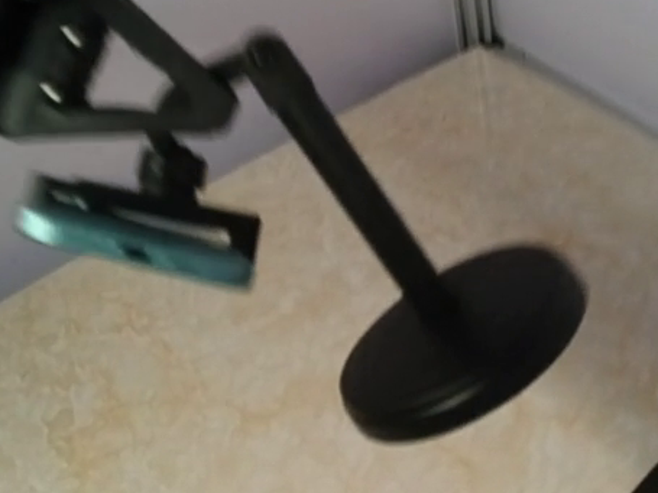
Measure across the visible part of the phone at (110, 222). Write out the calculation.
True size ≈ 6.8 cm
Edges: (22, 203), (255, 254)
Size in the image = √((255 − 22)² + (254 − 203)²) = 239 px
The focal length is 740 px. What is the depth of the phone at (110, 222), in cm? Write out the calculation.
Distance = focal length × true size / size in the image = 740 × 6.8 / 239 = 21.1 cm
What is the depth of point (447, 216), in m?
0.64
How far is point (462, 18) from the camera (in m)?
0.84
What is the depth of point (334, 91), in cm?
81.3
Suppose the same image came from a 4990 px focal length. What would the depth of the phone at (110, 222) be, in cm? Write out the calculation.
Distance = focal length × true size / size in the image = 4990 × 6.8 / 239 = 142.0 cm
